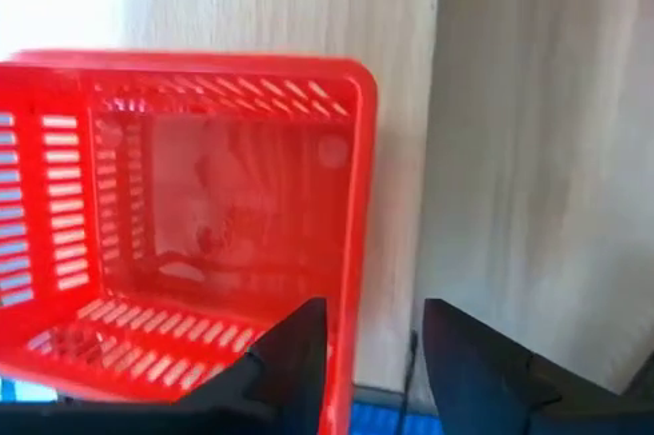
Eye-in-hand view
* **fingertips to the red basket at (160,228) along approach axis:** 9.7 centimeters.
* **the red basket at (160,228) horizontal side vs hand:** Left.
